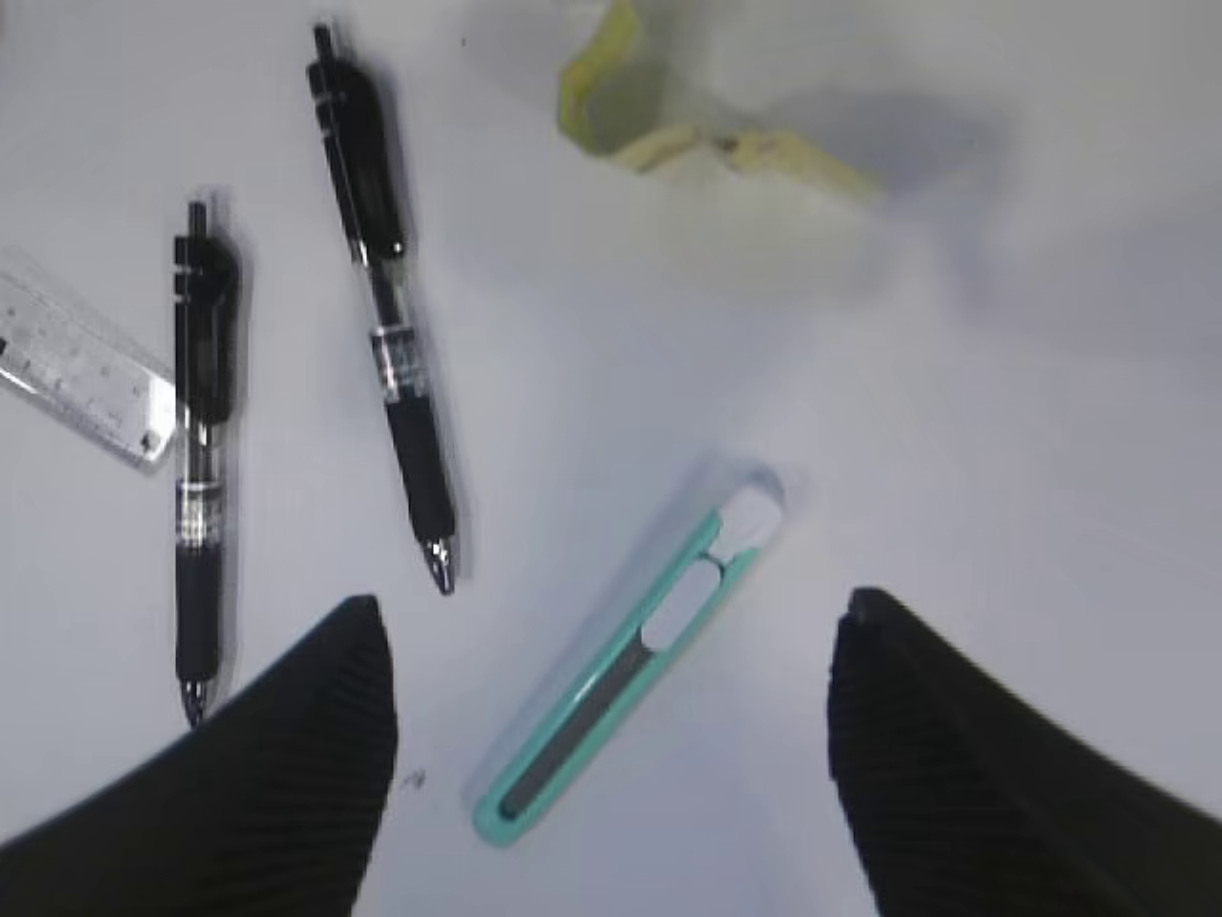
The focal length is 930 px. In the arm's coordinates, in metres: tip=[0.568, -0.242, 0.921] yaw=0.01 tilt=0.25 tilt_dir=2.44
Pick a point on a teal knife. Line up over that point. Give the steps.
Teal knife: at (640, 669)
Spot straight below the gripper: (691, 392)
Error right in the picture ≈ -0.011 m
Error up in the picture ≈ -0.072 m
Picture right, in the arm's axes = (cos(yaw), sin(yaw)) = (cos(0.01), sin(0.01)) = (1.000, 0.010)
Picture up, in the arm's axes = (-sin(yaw), cos(yaw)) = (-0.010, 1.000)
Move = error right * picture right + error up * picture up = -0.011 * (1.000, 0.010) + (-0.072) * (-0.010, 1.000) = (-0.010, -0.072) m
Target = tip + move = (0.568, -0.242) + (-0.010, -0.072) = (0.558, -0.314) m
Length of the move = sqrt((-0.010)^2 + (-0.072)^2) = 0.073 m
Lined up before the move (within 0.02 m)? 0.073 >= 0.02, so no
